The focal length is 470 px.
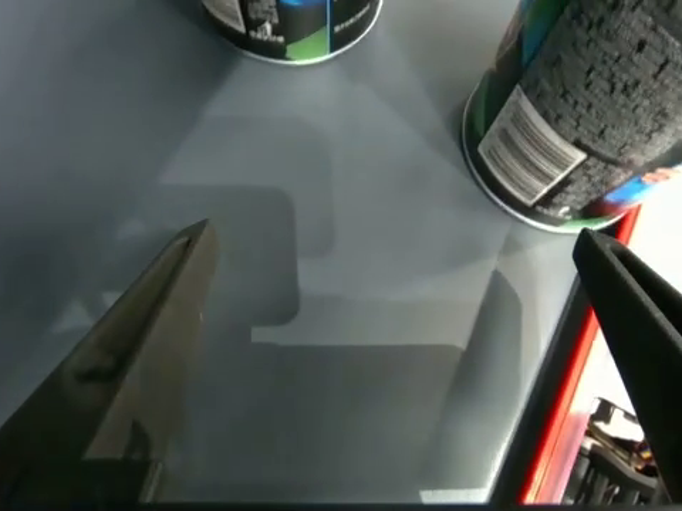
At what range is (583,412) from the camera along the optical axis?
0.447 ft

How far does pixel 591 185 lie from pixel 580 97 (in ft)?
0.092

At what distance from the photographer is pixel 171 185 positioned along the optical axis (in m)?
0.160

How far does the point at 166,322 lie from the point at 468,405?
0.090 m

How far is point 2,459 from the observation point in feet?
0.220

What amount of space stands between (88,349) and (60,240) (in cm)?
8.5

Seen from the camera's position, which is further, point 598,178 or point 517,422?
point 517,422

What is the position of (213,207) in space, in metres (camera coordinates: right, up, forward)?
(-0.042, 0.016, 0.158)

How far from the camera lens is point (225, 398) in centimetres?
13.9

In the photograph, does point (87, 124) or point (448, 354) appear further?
point (87, 124)

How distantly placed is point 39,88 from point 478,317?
0.571ft

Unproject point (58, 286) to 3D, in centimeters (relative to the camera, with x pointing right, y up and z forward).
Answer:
(-8.9, -1.0, 15.0)

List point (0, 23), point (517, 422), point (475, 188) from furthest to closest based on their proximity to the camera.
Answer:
point (0, 23) > point (475, 188) > point (517, 422)

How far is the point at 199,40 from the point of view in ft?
0.578

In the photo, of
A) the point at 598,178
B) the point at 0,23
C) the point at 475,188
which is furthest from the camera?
the point at 0,23

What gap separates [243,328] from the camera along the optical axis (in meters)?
0.146

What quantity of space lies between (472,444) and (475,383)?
18 mm

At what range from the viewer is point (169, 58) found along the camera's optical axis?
0.175m

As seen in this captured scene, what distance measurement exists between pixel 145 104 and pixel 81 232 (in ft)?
0.167

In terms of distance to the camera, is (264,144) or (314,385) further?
(264,144)

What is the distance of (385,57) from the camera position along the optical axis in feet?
0.565

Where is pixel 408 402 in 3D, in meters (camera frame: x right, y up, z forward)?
(0.021, -0.044, 0.137)

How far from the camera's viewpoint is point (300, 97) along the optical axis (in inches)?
6.66
